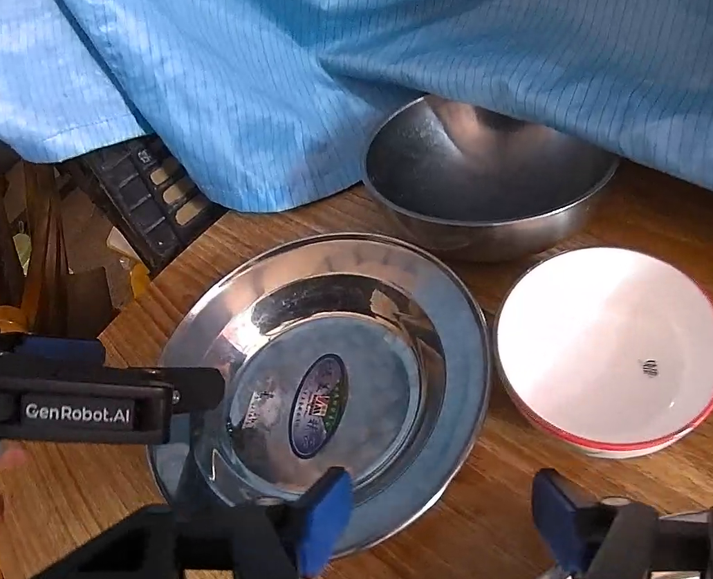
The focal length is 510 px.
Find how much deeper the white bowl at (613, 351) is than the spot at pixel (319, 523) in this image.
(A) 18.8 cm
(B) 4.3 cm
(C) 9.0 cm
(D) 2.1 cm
(C) 9.0 cm
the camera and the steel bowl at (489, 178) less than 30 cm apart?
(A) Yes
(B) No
(A) Yes
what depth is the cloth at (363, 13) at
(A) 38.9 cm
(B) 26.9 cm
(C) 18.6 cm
(B) 26.9 cm
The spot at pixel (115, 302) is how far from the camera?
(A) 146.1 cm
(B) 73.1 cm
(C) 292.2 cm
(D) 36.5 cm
(B) 73.1 cm
